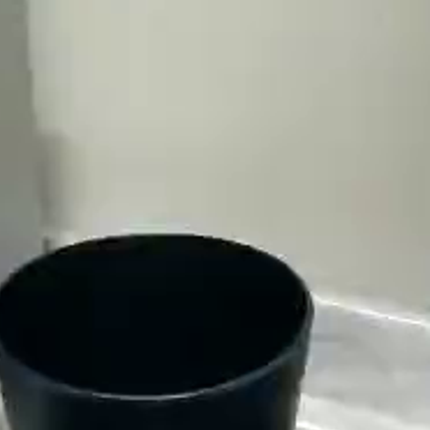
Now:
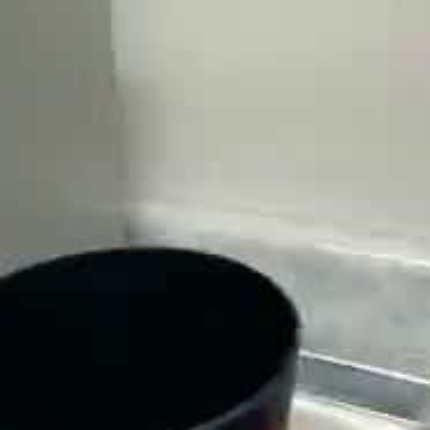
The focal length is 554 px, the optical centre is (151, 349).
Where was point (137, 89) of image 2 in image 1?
[62, 144]
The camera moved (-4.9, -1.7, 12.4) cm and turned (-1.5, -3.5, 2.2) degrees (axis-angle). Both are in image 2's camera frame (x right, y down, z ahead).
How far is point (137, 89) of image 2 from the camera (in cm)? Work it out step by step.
In image 1: (62, 144)
Lens distortion: small
Without the rotation = (62, 144) rotated by (1.5, 3.5, -2.2) degrees = (88, 132)
Disparity in x = 88 − 137 = -49 px
Pixels from centre = 88 − 151 = -63 px
Depth = (focal length × move right − pixels from centre × move ahead) / disparity = (554 × (-4.9) − (-63) × 12.4) / (-49) = (-2714.6 − (-781.2)) / (-49) = -1933.4 / (-49) = 39.5 cm
